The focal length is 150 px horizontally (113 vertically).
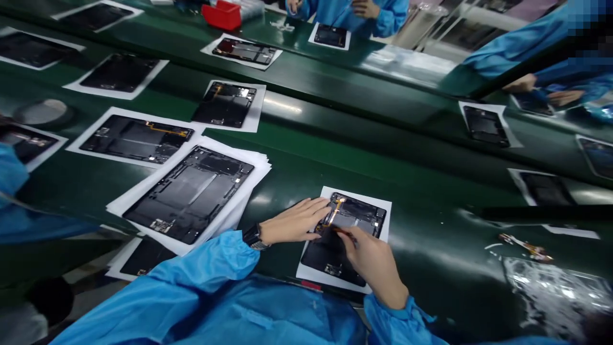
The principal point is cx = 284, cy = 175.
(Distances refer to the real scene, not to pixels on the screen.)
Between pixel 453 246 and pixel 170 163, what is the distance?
2.484 feet

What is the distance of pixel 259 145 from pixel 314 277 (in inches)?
17.68

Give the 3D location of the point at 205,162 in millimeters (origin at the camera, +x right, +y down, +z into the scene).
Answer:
(-185, -40, 346)

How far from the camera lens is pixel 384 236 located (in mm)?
373

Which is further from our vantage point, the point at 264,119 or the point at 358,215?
the point at 264,119

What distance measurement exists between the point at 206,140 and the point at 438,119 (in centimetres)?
87.5

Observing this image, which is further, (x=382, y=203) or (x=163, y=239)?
(x=382, y=203)

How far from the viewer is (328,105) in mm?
551

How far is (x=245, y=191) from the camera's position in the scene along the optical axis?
0.331m

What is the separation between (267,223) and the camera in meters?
0.301

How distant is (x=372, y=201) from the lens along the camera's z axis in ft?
1.329

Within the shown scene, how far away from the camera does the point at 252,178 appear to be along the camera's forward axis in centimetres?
34.1

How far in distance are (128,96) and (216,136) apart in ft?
1.016

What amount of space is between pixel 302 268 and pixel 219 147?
420 mm

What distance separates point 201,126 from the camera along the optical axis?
0.446m

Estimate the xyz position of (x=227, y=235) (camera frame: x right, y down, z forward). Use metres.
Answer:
(-0.115, 0.160, 0.296)

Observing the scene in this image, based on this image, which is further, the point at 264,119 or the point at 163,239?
the point at 264,119

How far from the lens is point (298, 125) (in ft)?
1.588

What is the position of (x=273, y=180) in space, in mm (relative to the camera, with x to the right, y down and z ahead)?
(-33, 17, 407)

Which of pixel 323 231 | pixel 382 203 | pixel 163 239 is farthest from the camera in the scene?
pixel 382 203

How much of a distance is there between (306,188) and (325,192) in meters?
0.052

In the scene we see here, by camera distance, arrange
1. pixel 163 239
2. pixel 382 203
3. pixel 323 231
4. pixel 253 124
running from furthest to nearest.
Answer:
pixel 253 124
pixel 382 203
pixel 323 231
pixel 163 239

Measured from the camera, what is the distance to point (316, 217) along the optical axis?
12.42 inches
